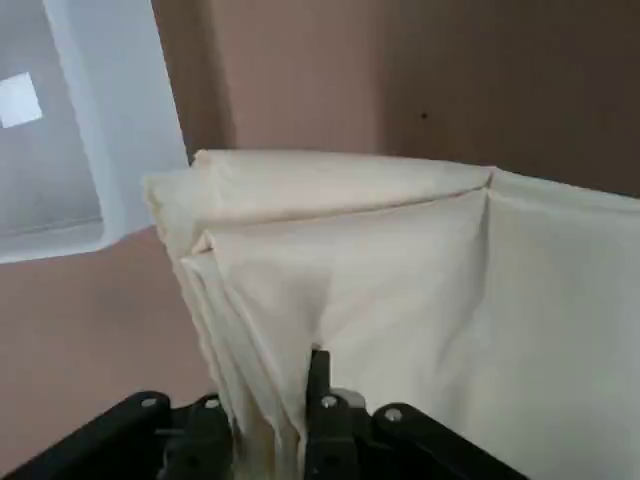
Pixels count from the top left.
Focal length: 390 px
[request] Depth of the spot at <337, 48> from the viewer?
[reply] 25.1 cm.
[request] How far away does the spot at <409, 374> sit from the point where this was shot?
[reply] 18.7 cm.
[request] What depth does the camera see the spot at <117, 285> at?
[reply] 34.0 cm.
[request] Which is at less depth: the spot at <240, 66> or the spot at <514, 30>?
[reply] The spot at <514, 30>.
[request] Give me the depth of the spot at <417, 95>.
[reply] 24.6 cm.
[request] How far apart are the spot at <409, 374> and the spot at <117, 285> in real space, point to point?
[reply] 27.1 cm.
